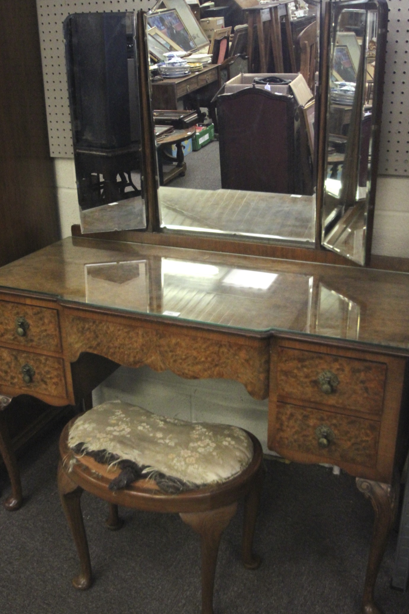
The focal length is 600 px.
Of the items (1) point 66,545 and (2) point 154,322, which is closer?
(2) point 154,322

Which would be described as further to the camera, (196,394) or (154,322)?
(196,394)

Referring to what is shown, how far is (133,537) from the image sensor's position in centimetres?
206

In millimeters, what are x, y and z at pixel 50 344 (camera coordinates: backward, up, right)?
(-1855, -116, -471)

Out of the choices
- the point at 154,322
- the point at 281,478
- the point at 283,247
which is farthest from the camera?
the point at 281,478

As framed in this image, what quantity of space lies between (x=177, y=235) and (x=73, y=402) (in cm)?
67

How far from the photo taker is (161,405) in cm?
250

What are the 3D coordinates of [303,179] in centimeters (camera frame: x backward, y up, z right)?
(-187, 40, 31)

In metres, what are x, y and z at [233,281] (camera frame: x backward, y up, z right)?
(-1.81, 0.08, 0.09)

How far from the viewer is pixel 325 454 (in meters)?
1.61

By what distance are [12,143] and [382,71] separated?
4.11 feet

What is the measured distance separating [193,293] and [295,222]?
46 cm

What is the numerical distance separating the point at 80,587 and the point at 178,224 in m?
1.20

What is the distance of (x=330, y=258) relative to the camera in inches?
75.5

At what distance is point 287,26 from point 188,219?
0.69 metres

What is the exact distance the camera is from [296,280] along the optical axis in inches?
71.2

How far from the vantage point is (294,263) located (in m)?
1.94

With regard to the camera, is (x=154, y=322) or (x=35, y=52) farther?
(x=35, y=52)

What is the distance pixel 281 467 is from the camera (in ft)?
7.91

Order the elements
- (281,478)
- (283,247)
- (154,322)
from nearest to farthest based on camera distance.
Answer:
(154,322), (283,247), (281,478)

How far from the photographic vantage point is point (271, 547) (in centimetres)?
202

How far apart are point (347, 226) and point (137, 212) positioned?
0.75m

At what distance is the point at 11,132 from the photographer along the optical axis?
2.09 metres
